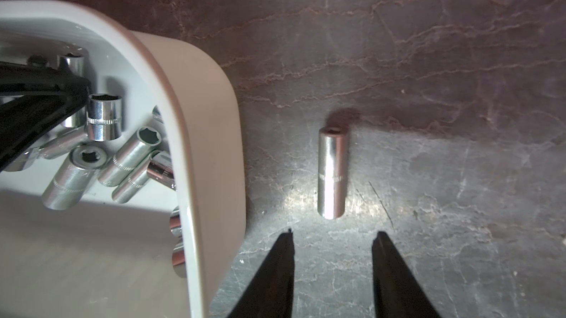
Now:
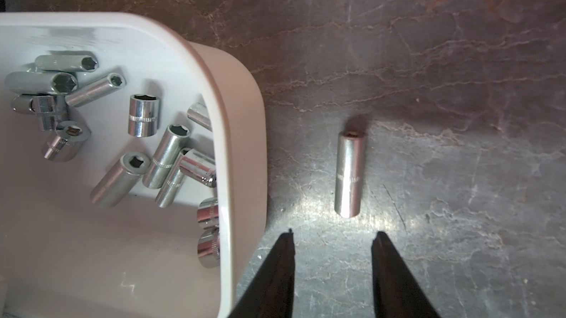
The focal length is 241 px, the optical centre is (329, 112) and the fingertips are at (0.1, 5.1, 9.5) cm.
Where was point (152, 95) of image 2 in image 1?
[113, 95]
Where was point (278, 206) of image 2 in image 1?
[259, 209]
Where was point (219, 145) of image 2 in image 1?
[175, 146]
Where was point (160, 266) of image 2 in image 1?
[129, 277]
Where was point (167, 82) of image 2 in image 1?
[128, 79]
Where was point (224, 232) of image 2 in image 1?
[188, 240]
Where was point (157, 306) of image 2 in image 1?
out of view
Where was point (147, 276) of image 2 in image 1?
[117, 290]
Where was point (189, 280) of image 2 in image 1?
[163, 291]
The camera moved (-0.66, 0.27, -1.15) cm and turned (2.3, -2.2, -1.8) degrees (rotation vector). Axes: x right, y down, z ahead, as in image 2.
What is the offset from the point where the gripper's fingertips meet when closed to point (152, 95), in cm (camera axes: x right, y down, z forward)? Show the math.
In image 1: (113, 95)
Lens distortion: small
Without the rotation = (113, 95) rotated by (-2.3, 2.2, 1.8) degrees = (130, 99)
Parallax in x = 130 - 152 = -22 px
Pixels from centre = 130 - 329 = -199 px
Depth = (focal length * move right - pixels from centre * move ahead) / parallax = (241 * (-0.66) - (-199) * (-1.15)) / (-22) = (-159.06 - 228.85) / (-22) = -387.91 / (-22) = 17.6 cm
Right of the camera ≈ -13.0 cm
Down from the camera ≈ -1.1 cm
Offset = (right, down, depth) - fingertips = (-13.0, -1.1, 17.6) - (0.1, 5.1, 9.5) = (-13.1, -6.2, 8.1) cm
If I closed now, would that point be between the fingertips? no
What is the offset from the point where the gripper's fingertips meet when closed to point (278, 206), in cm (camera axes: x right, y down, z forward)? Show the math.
In image 1: (259, 209)
Lens distortion: small
Without the rotation = (259, 209) rotated by (-2.3, 2.2, 1.8) degrees = (265, 217)
Parallax in x = 265 - 278 = -13 px
Pixels from centre = 265 - 329 = -64 px
Depth = (focal length * move right - pixels from centre * move ahead) / parallax = (241 * (-0.66) - (-64) * (-1.15)) / (-13) = (-159.06 - 73.6) / (-13) = -232.66 / (-13) = 17.9 cm
Right of the camera ≈ -3.8 cm
Down from the camera ≈ 6.5 cm
Offset = (right, down, depth) - fingertips = (-3.8, 6.5, 17.9) - (0.1, 5.1, 9.5) = (-3.9, 1.4, 8.4) cm
If I closed now, would that point be between the fingertips? no
